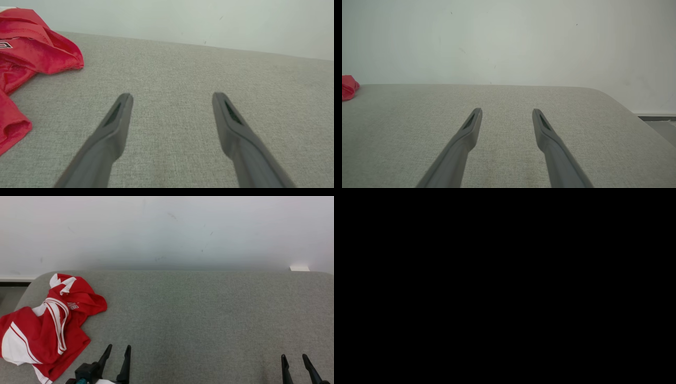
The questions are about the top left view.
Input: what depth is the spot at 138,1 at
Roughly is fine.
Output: 55 centimetres
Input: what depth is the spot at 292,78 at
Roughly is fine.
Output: 32 centimetres
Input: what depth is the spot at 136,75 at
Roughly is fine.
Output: 26 centimetres
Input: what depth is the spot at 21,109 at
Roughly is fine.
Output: 19 centimetres
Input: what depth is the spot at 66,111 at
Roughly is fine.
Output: 20 centimetres
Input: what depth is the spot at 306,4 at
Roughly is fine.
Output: 60 centimetres
